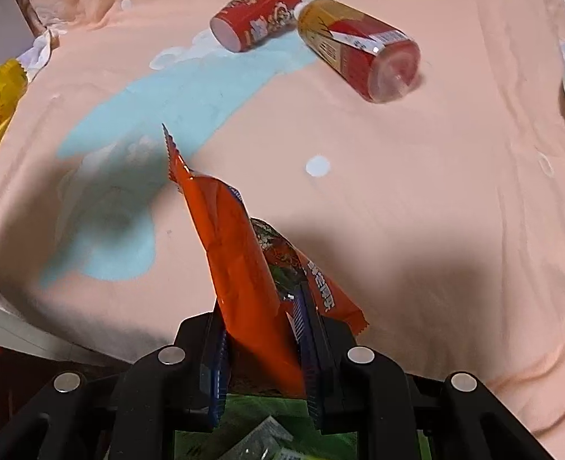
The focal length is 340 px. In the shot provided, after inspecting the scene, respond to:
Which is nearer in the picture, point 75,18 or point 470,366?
point 470,366

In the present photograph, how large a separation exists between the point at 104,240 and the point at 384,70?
285mm

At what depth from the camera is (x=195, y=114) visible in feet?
1.07

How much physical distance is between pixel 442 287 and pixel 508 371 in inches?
3.08

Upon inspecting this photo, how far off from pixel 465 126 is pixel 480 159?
0.04m

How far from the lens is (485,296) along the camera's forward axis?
204 millimetres

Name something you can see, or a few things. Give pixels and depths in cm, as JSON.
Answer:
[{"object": "orange wrapper", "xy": [246, 272], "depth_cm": 9.5}, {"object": "peach blanket", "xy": [458, 183], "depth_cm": 25.4}]

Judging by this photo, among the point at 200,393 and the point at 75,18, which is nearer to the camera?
the point at 200,393

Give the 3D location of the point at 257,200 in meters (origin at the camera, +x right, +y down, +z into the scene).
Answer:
(-0.019, -0.023, 0.266)

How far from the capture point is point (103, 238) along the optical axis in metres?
0.26

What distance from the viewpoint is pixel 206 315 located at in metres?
0.10

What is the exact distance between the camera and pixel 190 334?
89 mm

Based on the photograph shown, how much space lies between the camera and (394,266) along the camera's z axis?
8.91 inches

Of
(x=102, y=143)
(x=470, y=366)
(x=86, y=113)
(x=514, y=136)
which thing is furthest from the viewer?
(x=86, y=113)

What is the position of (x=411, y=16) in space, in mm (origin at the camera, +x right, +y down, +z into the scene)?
(173, -271, 362)

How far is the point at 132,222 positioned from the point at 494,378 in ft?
0.98

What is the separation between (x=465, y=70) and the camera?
322 mm

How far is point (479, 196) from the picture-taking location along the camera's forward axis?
0.804 ft
